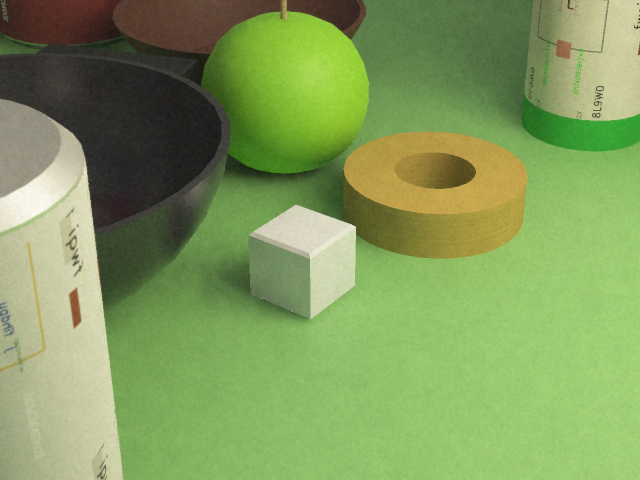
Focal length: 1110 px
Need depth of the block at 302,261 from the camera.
36.9 centimeters.

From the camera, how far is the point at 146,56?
46.8 centimeters.

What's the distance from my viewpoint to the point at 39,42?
59.7 centimeters.

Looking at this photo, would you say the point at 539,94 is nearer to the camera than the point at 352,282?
No.

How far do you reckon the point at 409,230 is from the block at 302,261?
5.9 centimeters.

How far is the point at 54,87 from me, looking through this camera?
44.2 centimeters.

